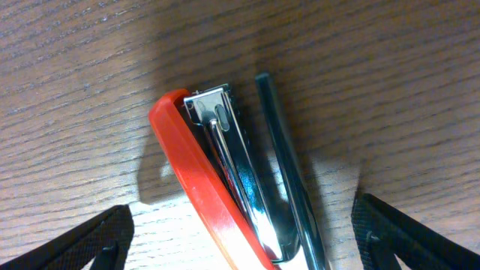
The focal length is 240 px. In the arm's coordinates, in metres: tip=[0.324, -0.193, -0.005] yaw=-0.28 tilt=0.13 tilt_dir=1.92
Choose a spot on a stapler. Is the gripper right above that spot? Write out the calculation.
Stapler: at (200, 134)
Going straight down, the gripper lands at: (237, 223)
Error right in the image ≈ -0.011 m
Error up in the image ≈ 0.038 m
Image right, in the arm's axes = (cos(yaw), sin(yaw)) = (cos(-0.28), sin(-0.28)) = (0.961, -0.276)
Image up, in the arm's axes = (-sin(yaw), cos(yaw)) = (0.276, 0.961)
Move = error right × image right + error up × image up = -0.011 × (0.961, -0.276) + 0.038 × (0.276, 0.961) = (0.000, 0.040) m
Target = tip + move = (0.324, -0.193) + (0.000, 0.040) = (0.324, -0.153) m
Length of the move = √(0.000² + 0.040²) = 0.040 m
Lined up (within 0.02 m)? 0.040 ≥ 0.02, so no
